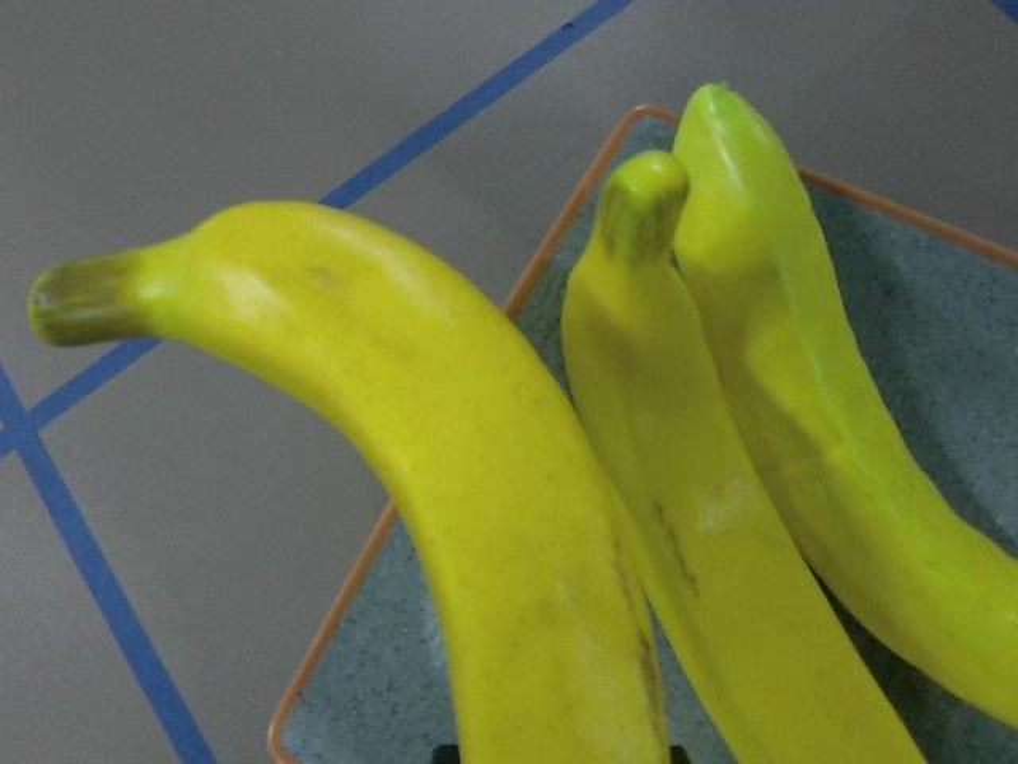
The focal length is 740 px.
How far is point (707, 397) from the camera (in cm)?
17.9
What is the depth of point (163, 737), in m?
0.248
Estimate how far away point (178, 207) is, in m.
0.300
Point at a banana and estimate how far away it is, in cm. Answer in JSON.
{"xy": [306, 295], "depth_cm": 12.5}
